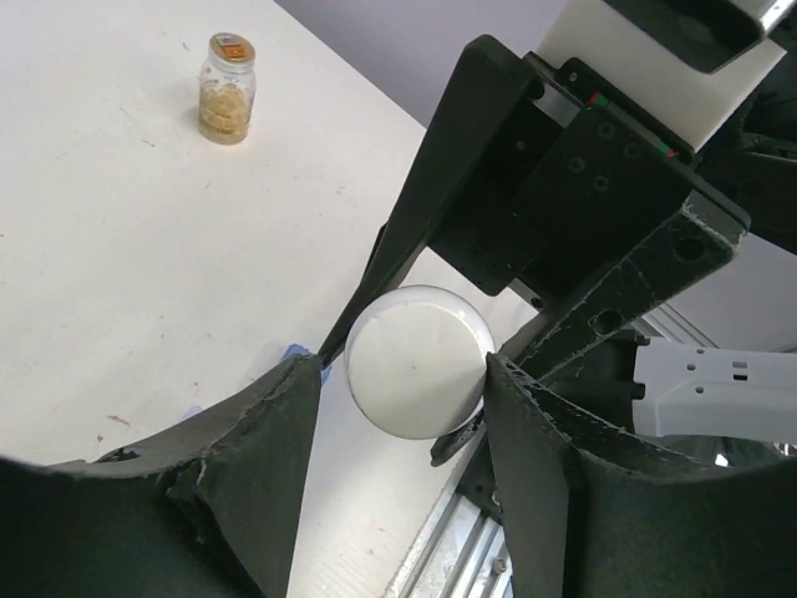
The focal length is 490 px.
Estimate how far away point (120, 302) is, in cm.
38.5
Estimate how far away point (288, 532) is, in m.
0.113
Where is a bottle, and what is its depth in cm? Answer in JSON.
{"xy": [228, 84], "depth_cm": 44.0}
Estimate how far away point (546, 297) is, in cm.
21.1
